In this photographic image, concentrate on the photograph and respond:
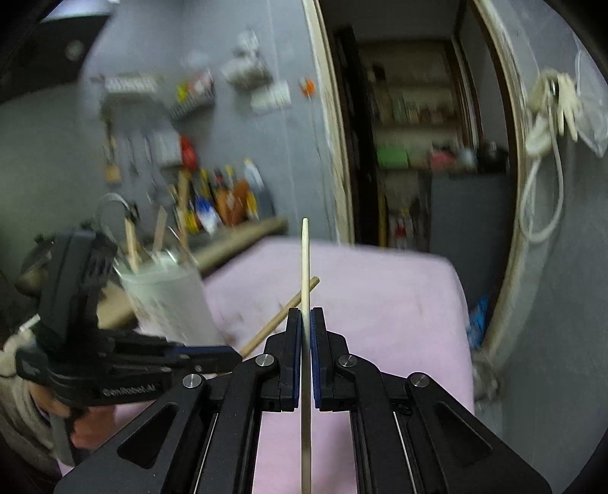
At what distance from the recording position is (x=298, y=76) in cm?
69.5

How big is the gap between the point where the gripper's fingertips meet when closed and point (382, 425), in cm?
8.4

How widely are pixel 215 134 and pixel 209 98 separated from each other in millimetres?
186

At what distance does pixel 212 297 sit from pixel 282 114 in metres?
0.724

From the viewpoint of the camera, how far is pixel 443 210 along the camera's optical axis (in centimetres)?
97.1

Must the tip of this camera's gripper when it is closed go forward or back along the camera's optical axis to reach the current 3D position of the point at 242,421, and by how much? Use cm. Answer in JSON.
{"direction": "back", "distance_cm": 7.8}

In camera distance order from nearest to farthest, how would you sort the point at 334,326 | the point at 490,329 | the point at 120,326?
1. the point at 334,326
2. the point at 120,326
3. the point at 490,329

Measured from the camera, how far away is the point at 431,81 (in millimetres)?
1339

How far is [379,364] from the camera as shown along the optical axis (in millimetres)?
225

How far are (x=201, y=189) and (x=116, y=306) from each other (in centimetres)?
69.9

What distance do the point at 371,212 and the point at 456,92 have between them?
1324mm

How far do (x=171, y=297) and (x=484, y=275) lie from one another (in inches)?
53.31

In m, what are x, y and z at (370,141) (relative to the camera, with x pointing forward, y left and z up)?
(1.397, -0.465, 0.758)

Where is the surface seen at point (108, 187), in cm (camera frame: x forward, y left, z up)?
(69.0, 79.4, 27.1)

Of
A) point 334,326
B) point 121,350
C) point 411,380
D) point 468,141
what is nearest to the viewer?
point 411,380

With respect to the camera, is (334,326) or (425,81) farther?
(425,81)

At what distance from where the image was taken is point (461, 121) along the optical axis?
133.9 centimetres

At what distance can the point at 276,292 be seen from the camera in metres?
0.405

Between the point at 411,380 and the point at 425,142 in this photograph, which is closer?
the point at 411,380

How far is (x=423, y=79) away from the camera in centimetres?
135.9

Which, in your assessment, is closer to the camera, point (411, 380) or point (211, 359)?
point (411, 380)

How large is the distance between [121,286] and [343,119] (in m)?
0.922

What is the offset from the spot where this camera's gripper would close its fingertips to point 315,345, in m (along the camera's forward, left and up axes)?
(-0.036, -0.005, -0.002)

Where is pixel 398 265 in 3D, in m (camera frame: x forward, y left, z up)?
(0.434, -0.190, -0.023)

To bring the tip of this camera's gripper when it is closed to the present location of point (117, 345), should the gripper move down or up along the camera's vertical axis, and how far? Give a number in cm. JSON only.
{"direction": "down", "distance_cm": 3.3}

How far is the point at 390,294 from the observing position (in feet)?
1.153

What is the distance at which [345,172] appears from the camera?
81.5 cm
